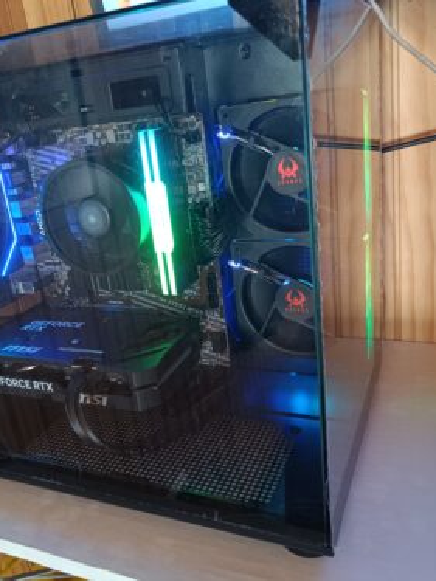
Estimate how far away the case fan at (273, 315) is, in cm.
51.3
